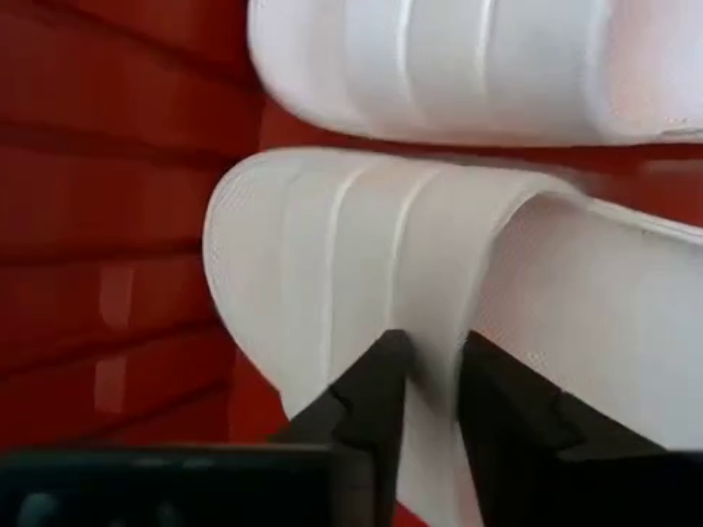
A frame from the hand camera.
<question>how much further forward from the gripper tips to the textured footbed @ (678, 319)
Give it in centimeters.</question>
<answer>1.5 centimeters</answer>
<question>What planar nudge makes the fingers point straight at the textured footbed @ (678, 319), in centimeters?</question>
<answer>6.6 centimeters to the right and 0.1 centimeters up</answer>
